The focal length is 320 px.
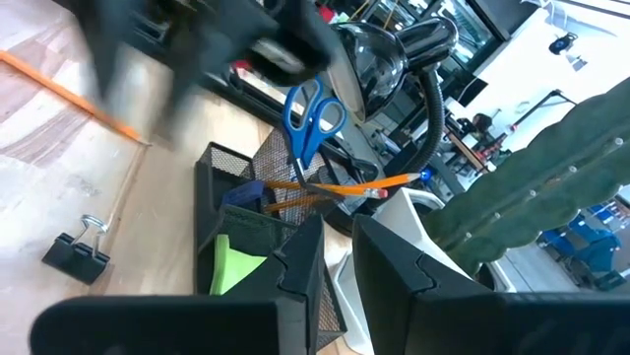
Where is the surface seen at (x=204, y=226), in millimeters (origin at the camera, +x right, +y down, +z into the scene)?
(-93, 44, 275)

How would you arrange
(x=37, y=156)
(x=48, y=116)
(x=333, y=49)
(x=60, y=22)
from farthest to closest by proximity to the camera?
(x=60, y=22) > (x=48, y=116) > (x=37, y=156) > (x=333, y=49)

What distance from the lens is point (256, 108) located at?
0.546 m

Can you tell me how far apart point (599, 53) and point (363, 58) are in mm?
5225

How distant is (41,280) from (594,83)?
17.757 ft

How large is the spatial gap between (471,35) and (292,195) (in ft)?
17.652

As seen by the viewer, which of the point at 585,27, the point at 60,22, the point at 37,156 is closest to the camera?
the point at 37,156

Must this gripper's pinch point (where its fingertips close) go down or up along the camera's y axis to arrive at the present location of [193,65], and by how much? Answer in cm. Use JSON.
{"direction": "up", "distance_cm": 6.7}

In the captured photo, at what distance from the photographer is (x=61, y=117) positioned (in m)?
0.285

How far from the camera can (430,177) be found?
136.72 inches

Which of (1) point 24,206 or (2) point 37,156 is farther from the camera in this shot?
(2) point 37,156

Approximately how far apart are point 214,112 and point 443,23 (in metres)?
0.330

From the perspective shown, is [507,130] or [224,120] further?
[507,130]

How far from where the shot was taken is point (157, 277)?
9.42 inches

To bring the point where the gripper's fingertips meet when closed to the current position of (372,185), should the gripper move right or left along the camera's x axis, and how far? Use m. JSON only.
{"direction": "right", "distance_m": 0.043}

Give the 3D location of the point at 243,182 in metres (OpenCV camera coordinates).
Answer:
(-0.080, 0.009, 0.371)

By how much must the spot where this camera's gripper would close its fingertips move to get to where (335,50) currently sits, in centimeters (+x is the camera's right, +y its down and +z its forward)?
(0.4, -9.8, 9.5)

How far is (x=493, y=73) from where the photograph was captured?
4521mm

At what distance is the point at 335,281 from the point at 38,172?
0.908 ft

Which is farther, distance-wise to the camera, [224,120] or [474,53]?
[474,53]

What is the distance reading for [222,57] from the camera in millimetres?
153

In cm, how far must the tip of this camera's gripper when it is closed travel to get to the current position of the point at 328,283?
19.2

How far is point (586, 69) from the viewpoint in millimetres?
4014

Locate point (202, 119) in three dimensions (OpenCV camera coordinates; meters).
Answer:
(-0.151, -0.075, 0.435)

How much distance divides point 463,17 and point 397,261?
5653 millimetres

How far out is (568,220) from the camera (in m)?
0.251

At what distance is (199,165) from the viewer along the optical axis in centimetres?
33.9
